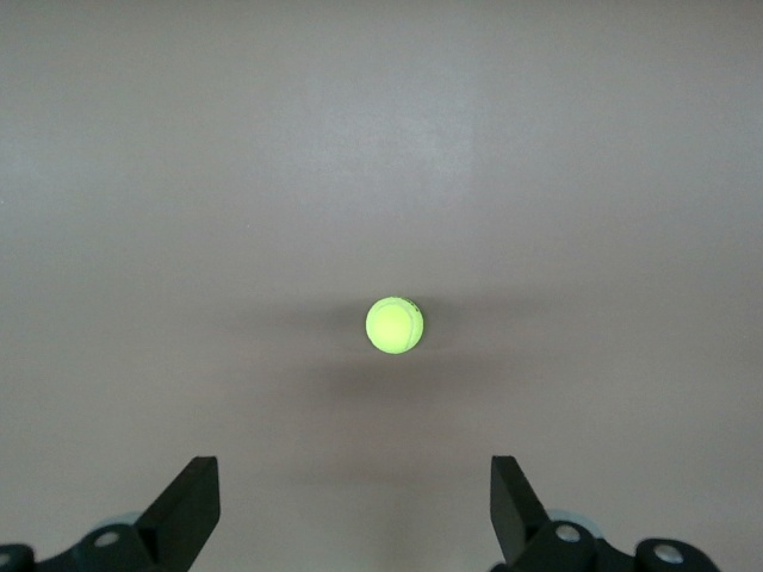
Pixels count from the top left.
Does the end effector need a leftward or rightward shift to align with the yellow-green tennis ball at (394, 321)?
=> right
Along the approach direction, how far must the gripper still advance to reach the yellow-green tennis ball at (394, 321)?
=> 12.7in
